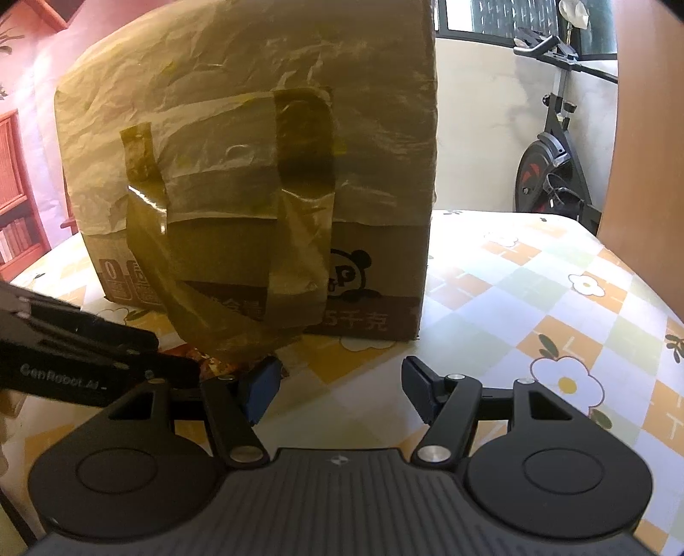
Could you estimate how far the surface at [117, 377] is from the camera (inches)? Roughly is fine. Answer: Around 5 inches
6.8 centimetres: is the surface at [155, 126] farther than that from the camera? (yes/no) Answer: Yes
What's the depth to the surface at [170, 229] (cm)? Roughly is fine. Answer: Around 18 centimetres
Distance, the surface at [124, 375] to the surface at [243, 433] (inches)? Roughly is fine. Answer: Around 4 inches
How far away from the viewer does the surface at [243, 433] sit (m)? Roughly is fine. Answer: Around 0.06 metres
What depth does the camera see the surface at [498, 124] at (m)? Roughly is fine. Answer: Around 1.24 metres
